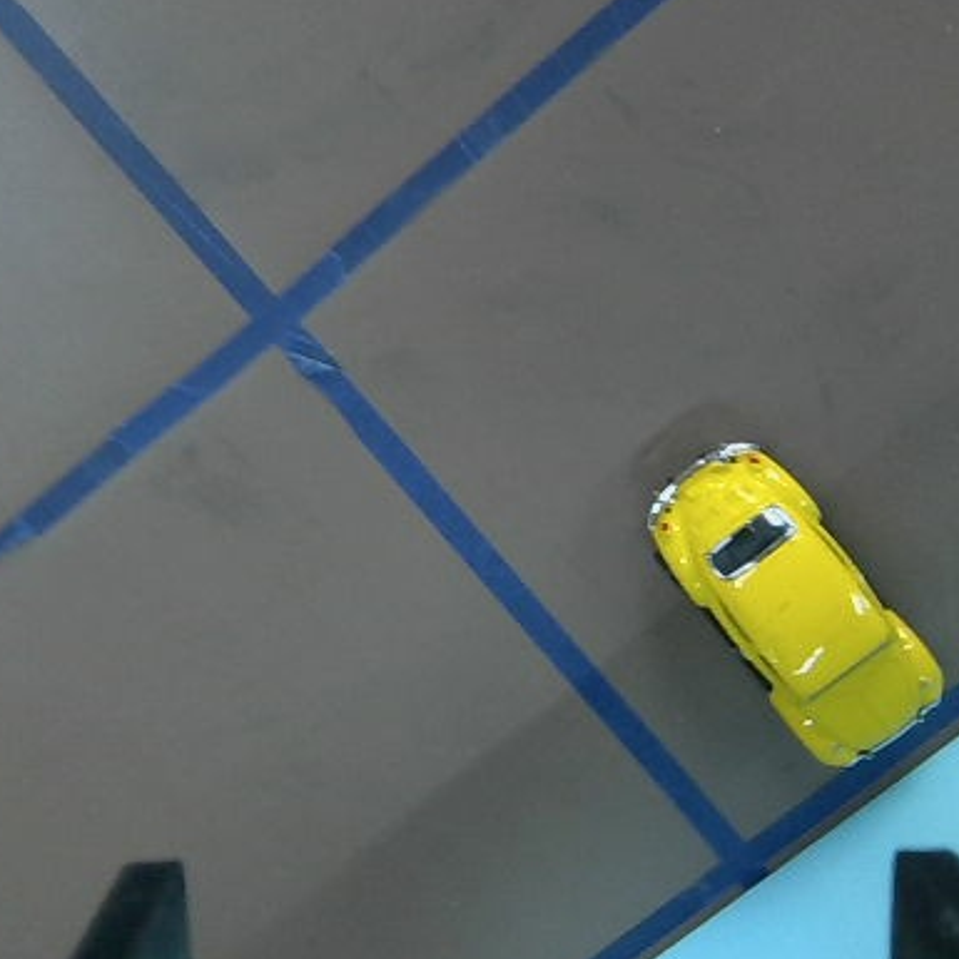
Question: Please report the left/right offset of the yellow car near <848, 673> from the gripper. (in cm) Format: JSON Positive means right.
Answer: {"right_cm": 10.7}

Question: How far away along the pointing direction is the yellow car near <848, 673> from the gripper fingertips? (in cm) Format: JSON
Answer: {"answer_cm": 18.2}

